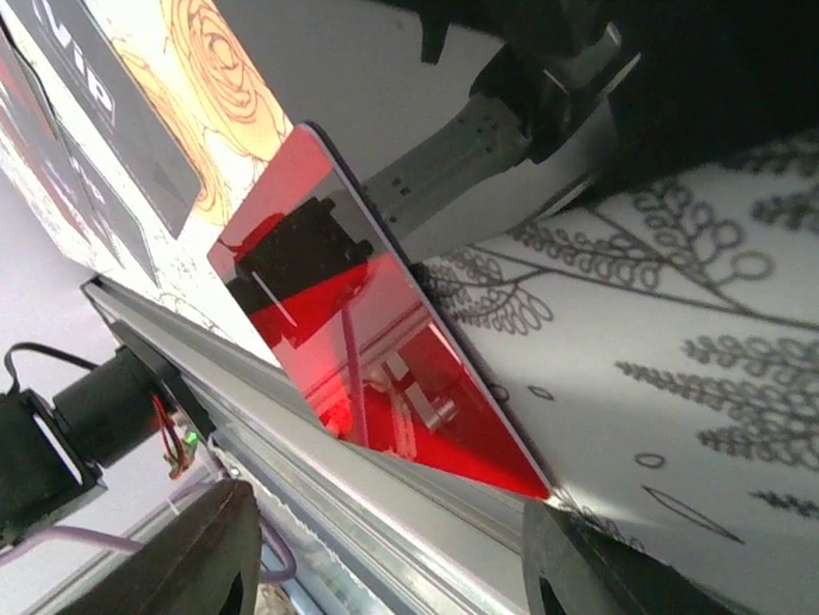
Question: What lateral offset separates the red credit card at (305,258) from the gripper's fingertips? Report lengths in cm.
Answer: 1.5 cm left.

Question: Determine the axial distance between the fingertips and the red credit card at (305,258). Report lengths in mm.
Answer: About 12 mm.

